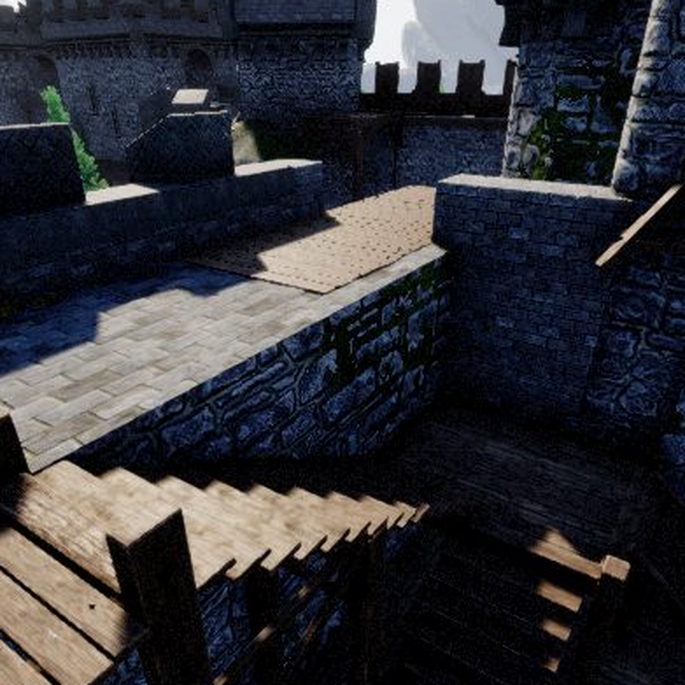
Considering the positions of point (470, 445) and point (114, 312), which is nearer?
point (114, 312)

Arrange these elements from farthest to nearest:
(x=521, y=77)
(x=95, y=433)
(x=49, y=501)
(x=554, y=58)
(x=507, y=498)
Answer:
(x=521, y=77)
(x=554, y=58)
(x=507, y=498)
(x=95, y=433)
(x=49, y=501)

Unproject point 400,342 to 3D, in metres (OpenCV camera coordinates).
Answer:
(0.90, 0.05, 8.82)

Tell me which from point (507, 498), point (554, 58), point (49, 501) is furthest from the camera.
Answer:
point (554, 58)

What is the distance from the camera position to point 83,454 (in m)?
4.38

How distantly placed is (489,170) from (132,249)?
19.0 metres

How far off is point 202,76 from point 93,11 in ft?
27.3

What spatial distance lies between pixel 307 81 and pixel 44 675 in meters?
25.8

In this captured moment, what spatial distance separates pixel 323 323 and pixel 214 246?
12.5ft

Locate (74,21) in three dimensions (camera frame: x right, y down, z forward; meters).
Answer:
(-18.22, -21.42, 40.44)

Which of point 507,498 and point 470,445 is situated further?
point 470,445

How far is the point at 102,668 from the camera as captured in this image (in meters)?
2.45

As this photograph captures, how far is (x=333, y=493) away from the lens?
18.4ft

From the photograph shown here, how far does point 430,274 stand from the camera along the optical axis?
9141mm

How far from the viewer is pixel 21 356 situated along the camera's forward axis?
594 centimetres

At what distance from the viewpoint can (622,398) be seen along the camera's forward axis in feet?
30.1

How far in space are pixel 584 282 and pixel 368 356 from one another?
3615 mm

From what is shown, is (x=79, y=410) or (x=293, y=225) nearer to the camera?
(x=79, y=410)

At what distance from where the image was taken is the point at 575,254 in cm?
879

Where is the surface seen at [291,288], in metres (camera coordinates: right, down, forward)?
(-0.71, -0.71, 7.90)

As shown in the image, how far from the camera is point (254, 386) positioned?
603 centimetres

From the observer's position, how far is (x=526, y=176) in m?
14.6

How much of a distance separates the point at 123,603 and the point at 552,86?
13.9 metres
